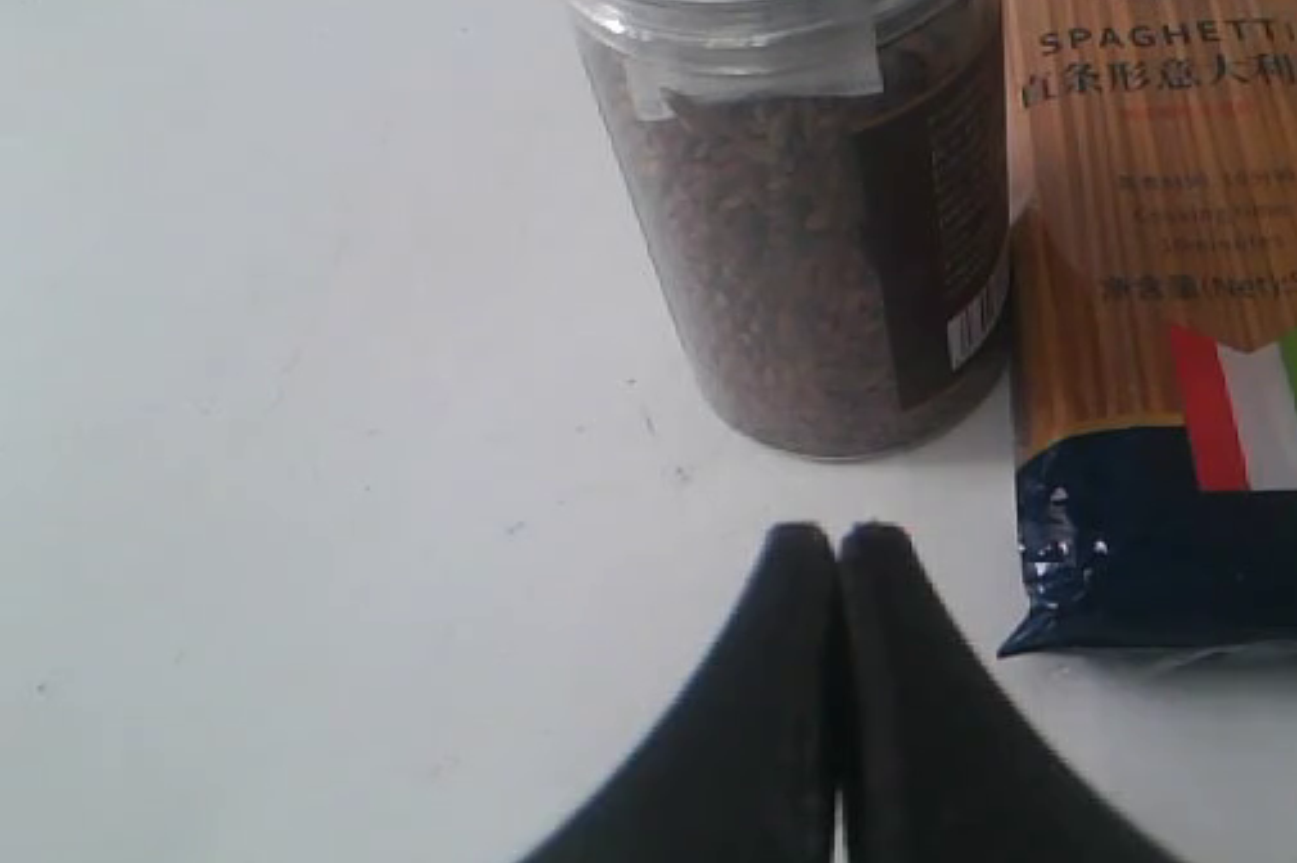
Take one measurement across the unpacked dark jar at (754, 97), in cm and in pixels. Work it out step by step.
Real span ≈ 6.9 cm
Edges: (596, 101), (1004, 92)
Span in pixels = √((1004 - 596)² + (101 - 92)²) = 408 px
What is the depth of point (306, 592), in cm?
25.8
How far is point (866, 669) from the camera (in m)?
0.089
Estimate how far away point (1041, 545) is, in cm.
22.3
